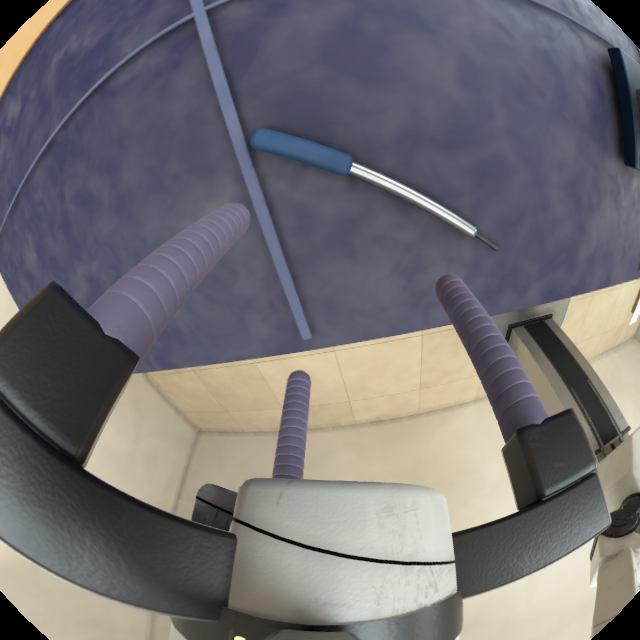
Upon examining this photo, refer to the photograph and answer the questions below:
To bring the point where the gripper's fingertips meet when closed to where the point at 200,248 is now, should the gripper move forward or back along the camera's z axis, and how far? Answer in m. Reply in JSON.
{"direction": "back", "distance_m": 0.074}

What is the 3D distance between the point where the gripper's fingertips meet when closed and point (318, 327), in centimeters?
9.7

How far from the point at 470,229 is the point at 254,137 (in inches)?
6.57

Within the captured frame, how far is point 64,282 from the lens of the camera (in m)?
0.208

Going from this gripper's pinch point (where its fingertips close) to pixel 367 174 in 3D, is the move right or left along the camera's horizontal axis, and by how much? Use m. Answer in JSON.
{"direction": "right", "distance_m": 0.026}

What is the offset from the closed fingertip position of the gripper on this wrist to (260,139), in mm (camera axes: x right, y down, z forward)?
(-43, -102, -12)

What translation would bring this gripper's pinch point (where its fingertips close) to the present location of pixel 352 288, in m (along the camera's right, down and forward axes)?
(0.022, -0.015, 0.069)

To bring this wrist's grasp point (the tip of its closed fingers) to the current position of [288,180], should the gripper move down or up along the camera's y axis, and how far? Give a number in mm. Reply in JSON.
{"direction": "up", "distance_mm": 87}

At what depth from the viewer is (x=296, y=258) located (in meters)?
0.195

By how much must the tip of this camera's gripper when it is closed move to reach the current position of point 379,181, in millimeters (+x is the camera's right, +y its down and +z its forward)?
(34, -81, 7)

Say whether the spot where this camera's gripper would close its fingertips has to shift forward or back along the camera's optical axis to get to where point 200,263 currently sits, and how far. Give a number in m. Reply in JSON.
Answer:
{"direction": "back", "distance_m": 0.075}

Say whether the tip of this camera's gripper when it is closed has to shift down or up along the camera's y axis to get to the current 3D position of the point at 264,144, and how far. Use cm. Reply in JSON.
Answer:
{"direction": "up", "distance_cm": 10.0}

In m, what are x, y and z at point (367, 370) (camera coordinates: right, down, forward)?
(0.261, 0.278, 1.355)

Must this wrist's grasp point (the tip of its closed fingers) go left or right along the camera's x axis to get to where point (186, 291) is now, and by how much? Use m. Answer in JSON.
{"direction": "left", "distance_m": 0.040}

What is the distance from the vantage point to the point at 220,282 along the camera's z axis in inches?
8.25

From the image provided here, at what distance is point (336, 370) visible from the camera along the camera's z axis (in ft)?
4.464

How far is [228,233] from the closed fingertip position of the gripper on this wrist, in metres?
0.071

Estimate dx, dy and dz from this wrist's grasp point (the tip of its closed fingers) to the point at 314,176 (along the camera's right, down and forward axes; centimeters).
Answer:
(-0.9, -8.9, 1.6)
